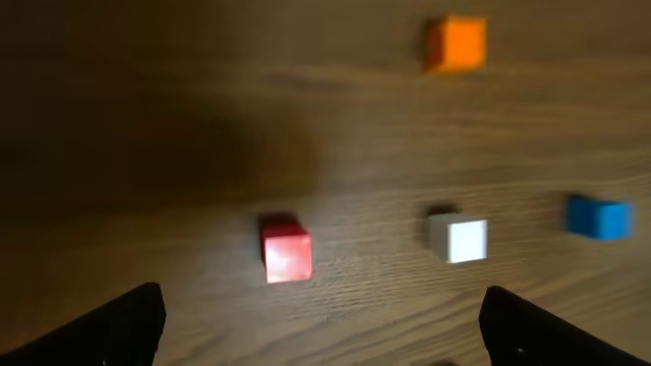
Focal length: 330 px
Before grasping the red cube, does the gripper need to go left? Reply YES or NO.

YES

